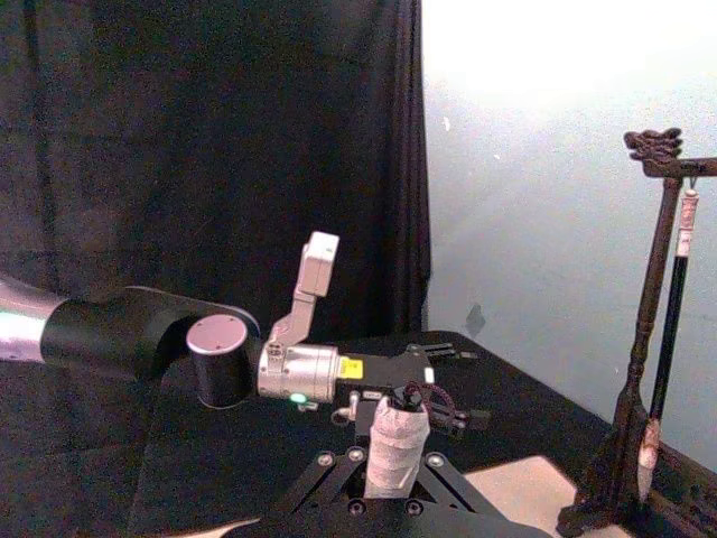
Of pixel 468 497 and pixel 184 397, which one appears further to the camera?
pixel 184 397

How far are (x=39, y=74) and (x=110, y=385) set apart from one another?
59.8 centimetres

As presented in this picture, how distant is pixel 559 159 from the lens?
66.7 centimetres

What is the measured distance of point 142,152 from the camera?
0.853m

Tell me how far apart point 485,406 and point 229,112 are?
73.8 centimetres

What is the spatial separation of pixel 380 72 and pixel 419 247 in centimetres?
41.9

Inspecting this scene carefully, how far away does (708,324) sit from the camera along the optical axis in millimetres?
478

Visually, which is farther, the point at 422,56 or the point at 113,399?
the point at 422,56

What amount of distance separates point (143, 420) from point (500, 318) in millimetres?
769

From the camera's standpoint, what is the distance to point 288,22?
921mm

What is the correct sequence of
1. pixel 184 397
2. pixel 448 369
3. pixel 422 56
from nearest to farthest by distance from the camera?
pixel 184 397 < pixel 448 369 < pixel 422 56

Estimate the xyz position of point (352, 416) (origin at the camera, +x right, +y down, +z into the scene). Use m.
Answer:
(-0.003, 0.138, 0.413)

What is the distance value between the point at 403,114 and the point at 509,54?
0.318 m

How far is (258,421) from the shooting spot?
59.7cm

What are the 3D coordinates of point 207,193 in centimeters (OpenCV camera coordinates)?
(-30.7, -15.8, 91.3)

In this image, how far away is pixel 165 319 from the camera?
1.491 ft

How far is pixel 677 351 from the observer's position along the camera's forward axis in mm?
514

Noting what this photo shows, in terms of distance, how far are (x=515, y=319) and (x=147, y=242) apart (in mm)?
727

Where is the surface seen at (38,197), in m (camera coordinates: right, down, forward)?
(-0.582, -0.131, 0.801)

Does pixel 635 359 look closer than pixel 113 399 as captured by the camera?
Yes

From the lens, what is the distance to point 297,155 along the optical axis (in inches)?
38.34

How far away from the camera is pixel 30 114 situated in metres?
0.776

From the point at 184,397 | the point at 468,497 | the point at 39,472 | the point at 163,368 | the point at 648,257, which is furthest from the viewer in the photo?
the point at 39,472
